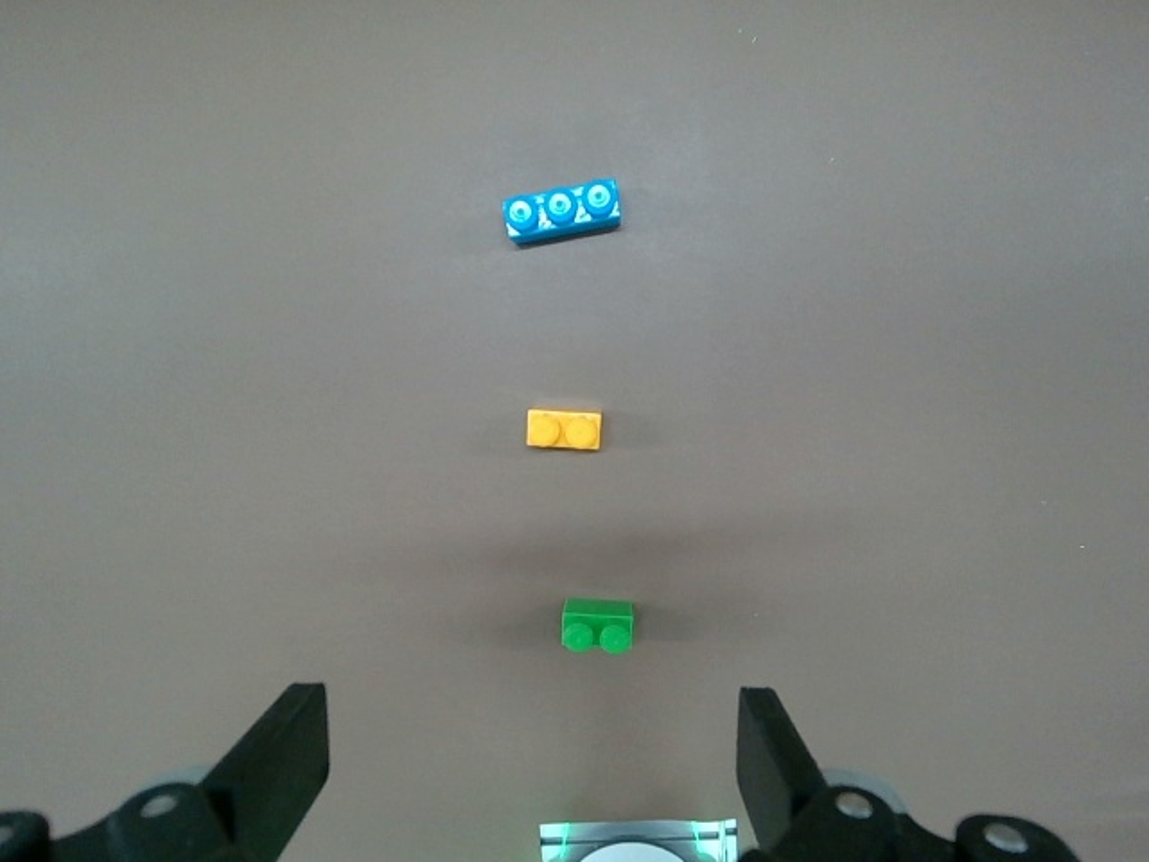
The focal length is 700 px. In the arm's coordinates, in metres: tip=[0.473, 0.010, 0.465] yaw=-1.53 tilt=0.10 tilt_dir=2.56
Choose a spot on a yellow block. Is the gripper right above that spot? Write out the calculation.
Yellow block: at (564, 430)
Spot straight below the gripper: (596, 426)
Gap right in the picture: about -0.027 m
Gap up in the picture: about -0.002 m
Picture right, in the arm's axes = (cos(yaw), sin(yaw)) = (cos(-1.53), sin(-1.53)) = (0.041, -0.999)
Picture up, in the arm's axes = (-sin(yaw), cos(yaw)) = (0.999, 0.041)
Move = gap right * picture right + gap up * picture up = -0.027 * (0.041, -0.999) + (-0.002) * (0.999, 0.041) = (-0.003, 0.027) m
New position = tip + move = (0.473, 0.010) + (-0.003, 0.027) = (0.470, 0.037) m
Distance to move = sqrt((-0.003)^2 + 0.027^2) = 0.027 m
Lined up (within 0.02 m)? 0.027 >= 0.02, so no
